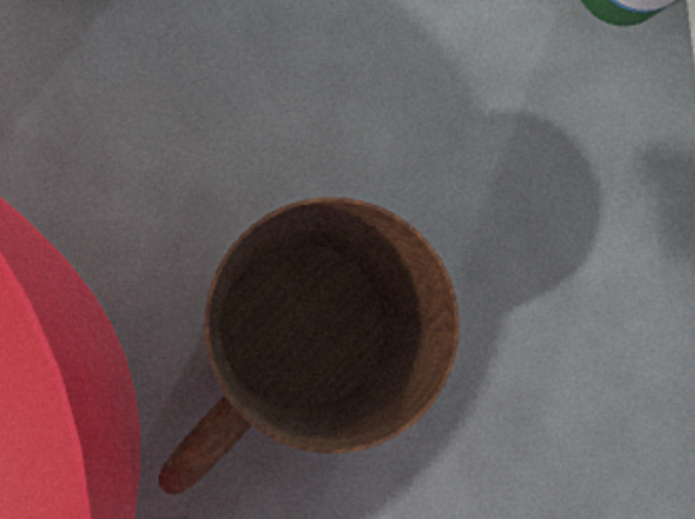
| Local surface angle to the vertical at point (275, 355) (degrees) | 90 |
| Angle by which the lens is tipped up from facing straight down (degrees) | 11 |
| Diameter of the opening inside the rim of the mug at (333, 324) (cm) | 7.3 |
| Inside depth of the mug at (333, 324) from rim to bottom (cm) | 9.0 |
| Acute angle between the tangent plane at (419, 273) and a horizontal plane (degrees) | 88 |
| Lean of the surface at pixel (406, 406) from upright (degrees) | 2 |
